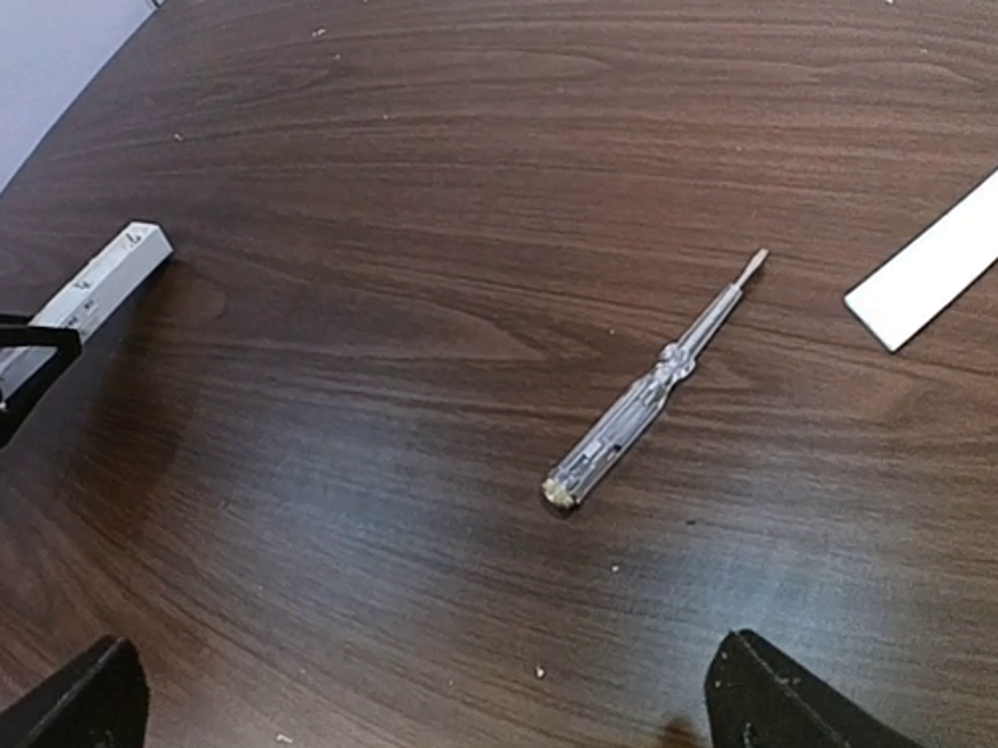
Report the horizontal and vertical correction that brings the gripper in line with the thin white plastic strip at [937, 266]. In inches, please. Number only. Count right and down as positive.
8.0, -1.0
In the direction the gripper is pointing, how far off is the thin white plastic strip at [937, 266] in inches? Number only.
5.5
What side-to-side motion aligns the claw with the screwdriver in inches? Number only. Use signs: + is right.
3.0
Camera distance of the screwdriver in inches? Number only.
9.1
